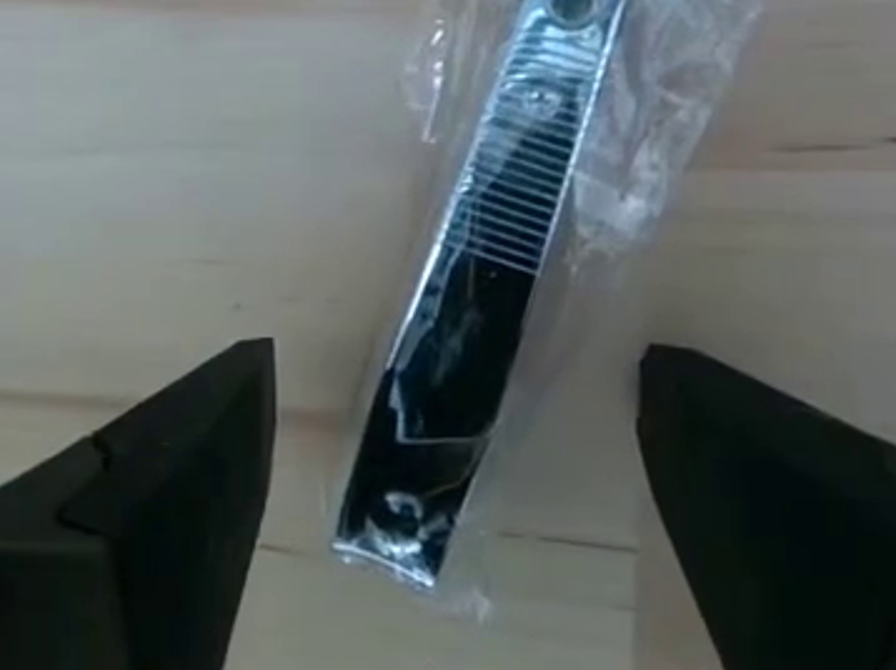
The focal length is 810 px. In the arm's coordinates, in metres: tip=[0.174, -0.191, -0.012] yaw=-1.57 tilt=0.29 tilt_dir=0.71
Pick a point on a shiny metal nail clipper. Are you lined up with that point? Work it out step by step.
Shiny metal nail clipper: pixel (486, 278)
Going straight down, the gripper lands at: (460, 368)
Error right in the picture ≈ 0.004 m
Error up in the picture ≈ 0.014 m
Picture right, in the arm's axes = (cos(yaw), sin(yaw)) = (cos(-1.57), sin(-1.57)) = (0.001, -1.000)
Picture up, in the arm's axes = (-sin(yaw), cos(yaw)) = (1.000, 0.001)
Move = error right · picture right + error up · picture up = 0.004 · (0.001, -1.000) + 0.014 · (1.000, 0.001) = (0.014, -0.004) m
New position = tip + move = (0.174, -0.191) + (0.014, -0.004) = (0.188, -0.195) m
Distance to move = √(0.014² + (-0.004)²) = 0.015 m
Lined up (within 0.02 m)? 0.015 < 0.02, so yes
